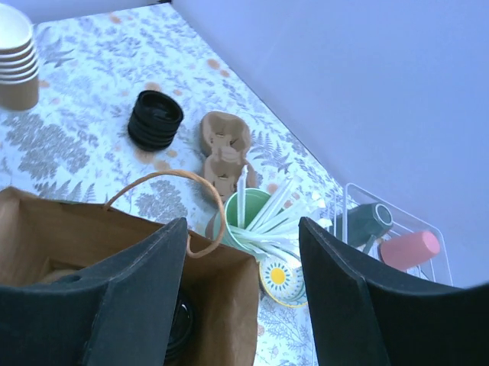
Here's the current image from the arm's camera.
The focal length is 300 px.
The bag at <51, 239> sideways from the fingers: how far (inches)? Just about 9.0 in to the left.
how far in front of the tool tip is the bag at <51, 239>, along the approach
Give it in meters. About 0.095 m, forward only.
